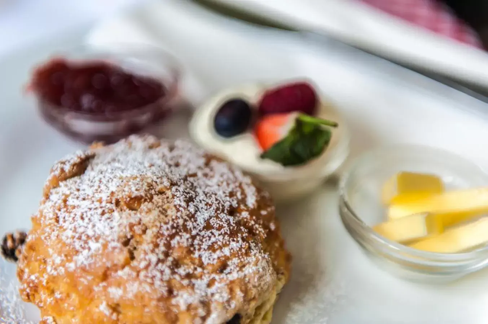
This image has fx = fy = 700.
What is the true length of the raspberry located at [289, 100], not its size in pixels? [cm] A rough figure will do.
Looks like 2 cm.

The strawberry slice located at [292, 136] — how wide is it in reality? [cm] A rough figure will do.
I'd say 2 cm.

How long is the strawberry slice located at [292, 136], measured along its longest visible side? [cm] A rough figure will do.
Maybe 3 cm.

